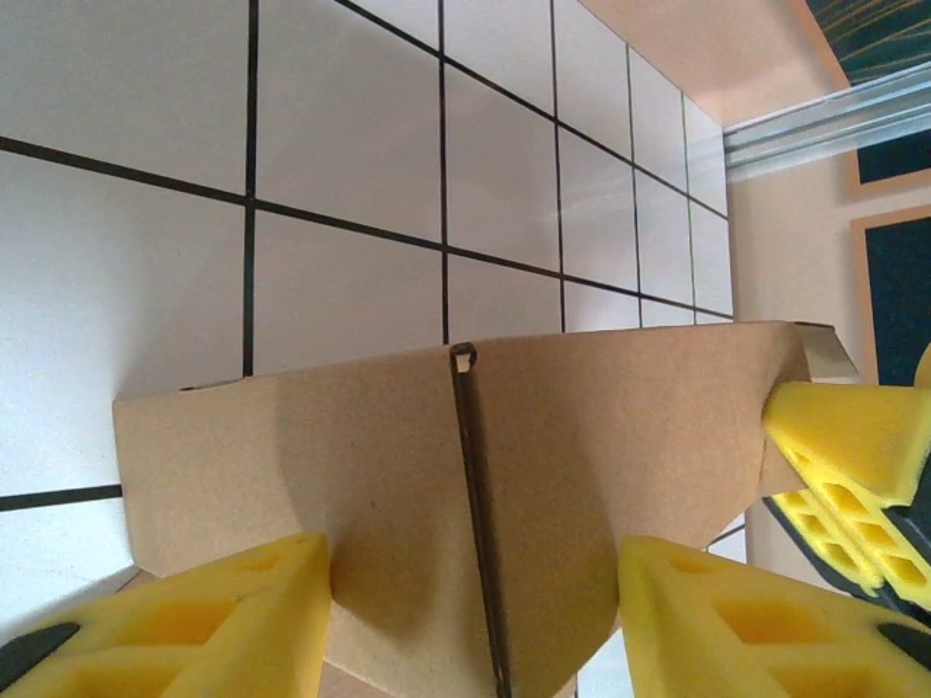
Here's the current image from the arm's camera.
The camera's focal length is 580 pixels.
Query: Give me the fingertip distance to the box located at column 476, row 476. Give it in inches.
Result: ~1.0 in
